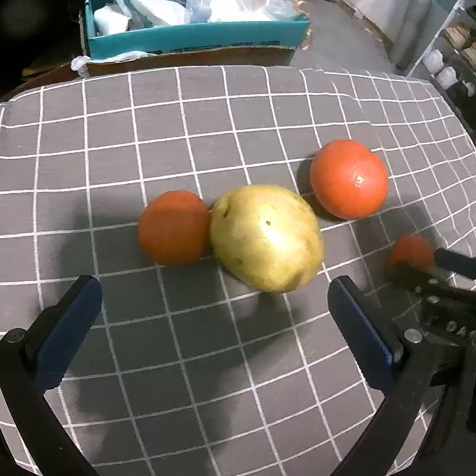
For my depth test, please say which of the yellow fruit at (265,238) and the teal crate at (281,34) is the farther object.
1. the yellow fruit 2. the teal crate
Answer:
2.
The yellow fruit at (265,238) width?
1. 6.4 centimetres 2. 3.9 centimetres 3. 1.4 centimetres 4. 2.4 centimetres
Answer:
1.
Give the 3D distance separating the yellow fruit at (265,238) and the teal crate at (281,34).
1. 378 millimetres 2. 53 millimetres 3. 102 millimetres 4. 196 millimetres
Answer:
1.
